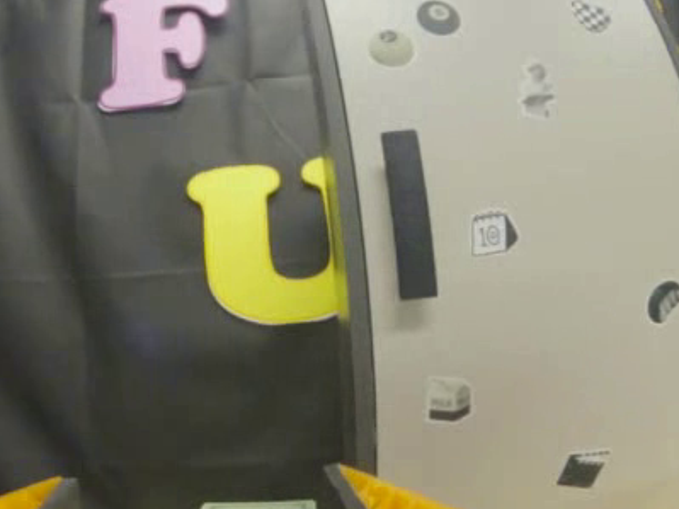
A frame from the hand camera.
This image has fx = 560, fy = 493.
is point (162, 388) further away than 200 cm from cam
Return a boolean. false
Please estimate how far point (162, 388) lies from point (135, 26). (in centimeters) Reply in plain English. The distance from point (162, 388) to point (135, 26) is 94.6 cm.
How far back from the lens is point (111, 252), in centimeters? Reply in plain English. From the lens, point (111, 252) is about 101.9 cm away.
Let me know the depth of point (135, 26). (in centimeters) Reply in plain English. The camera sees point (135, 26) at a depth of 112.6 cm.
